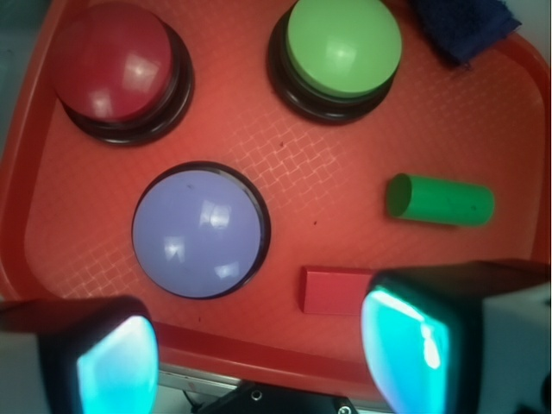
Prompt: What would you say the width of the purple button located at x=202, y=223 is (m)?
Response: 0.076 metres

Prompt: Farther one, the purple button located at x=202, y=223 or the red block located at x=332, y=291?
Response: the red block

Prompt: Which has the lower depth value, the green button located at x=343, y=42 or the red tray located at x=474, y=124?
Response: the green button

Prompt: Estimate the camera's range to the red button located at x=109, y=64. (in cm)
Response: 14.8 centimetres

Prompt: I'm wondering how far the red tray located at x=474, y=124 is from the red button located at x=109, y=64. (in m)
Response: 0.248 metres

